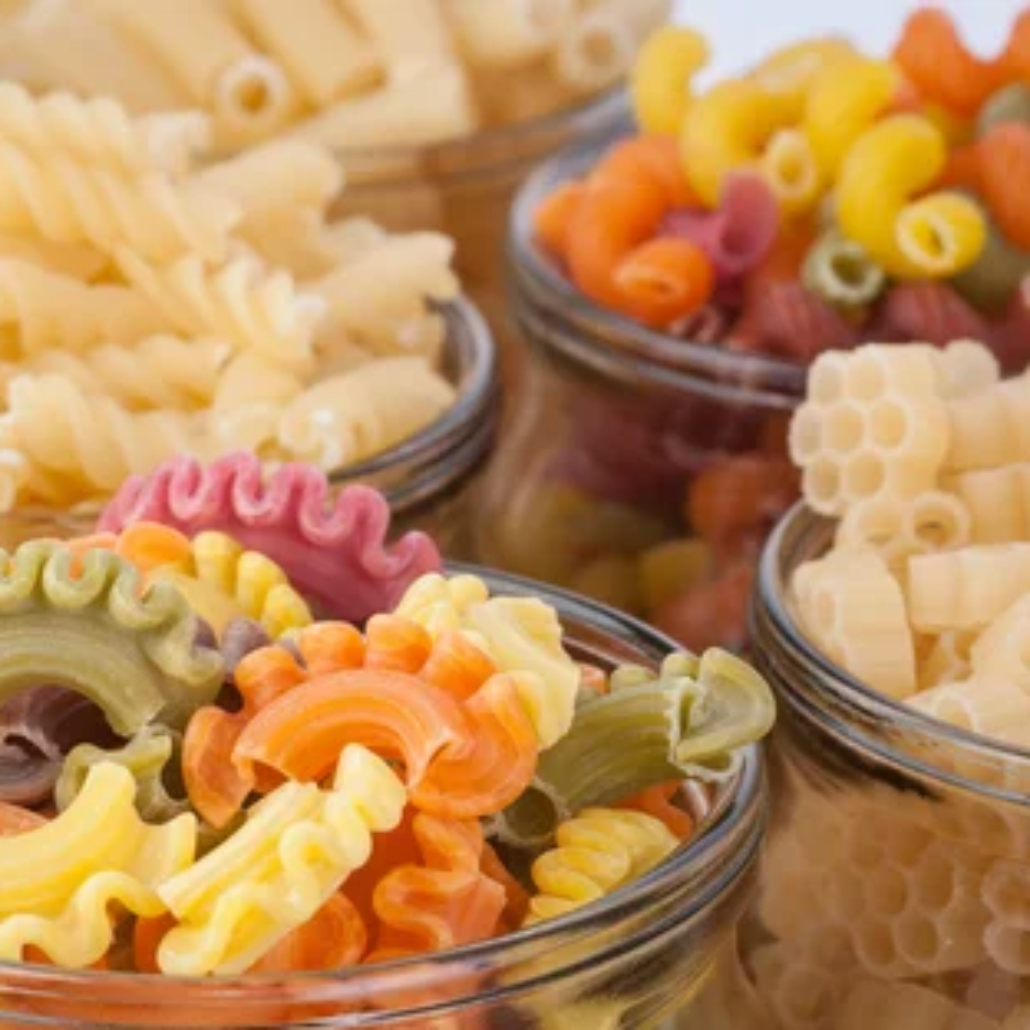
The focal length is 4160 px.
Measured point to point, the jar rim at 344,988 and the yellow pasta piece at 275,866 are 1 centimeter apart.
